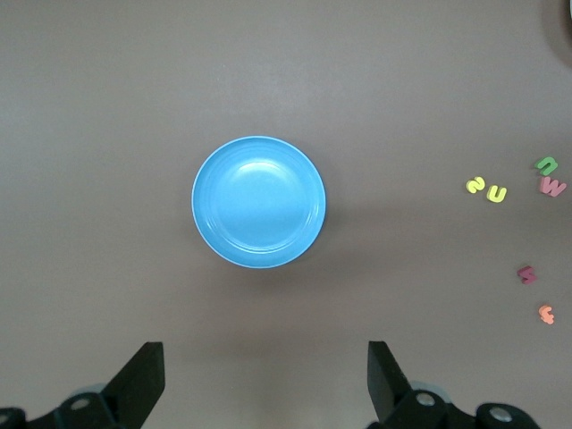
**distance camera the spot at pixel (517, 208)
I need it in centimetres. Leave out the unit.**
53.0

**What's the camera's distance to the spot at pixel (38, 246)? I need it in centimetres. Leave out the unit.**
55.1

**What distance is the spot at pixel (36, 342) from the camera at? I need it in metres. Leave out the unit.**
0.585

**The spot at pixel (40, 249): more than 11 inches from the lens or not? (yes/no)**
Yes.

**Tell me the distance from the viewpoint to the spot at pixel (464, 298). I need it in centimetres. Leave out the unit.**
56.1

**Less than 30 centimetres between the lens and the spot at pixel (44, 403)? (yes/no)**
No.

